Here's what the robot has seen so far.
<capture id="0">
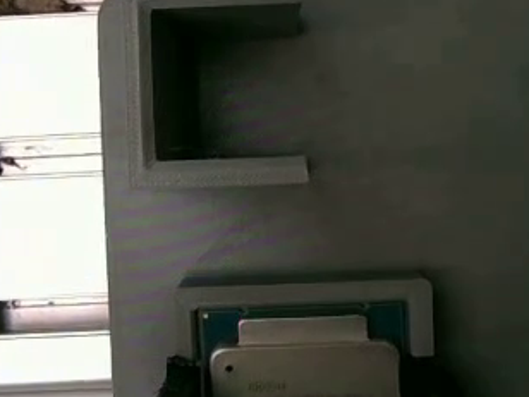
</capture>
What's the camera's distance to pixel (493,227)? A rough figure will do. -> 163 mm
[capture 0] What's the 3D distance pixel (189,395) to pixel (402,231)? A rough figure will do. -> 62 mm
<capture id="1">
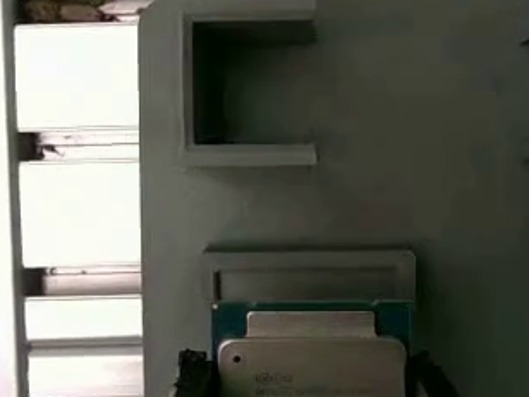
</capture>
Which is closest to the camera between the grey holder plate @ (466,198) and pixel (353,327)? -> Pixel (353,327)
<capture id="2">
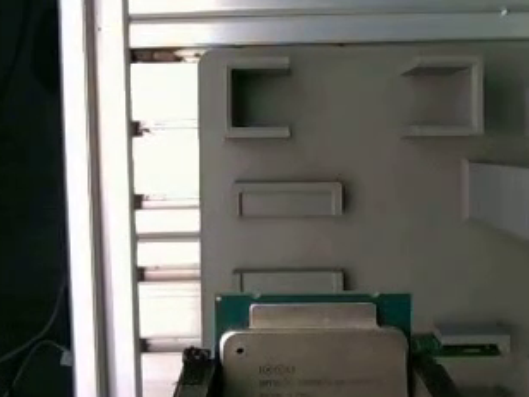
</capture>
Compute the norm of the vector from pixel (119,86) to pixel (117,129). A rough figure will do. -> 23 mm
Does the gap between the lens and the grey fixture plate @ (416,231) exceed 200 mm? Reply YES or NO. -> YES
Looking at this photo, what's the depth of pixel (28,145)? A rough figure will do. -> 1198 mm
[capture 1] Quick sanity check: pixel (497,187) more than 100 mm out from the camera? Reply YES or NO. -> YES
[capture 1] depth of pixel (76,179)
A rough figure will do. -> 200 mm
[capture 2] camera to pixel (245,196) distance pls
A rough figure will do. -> 356 mm
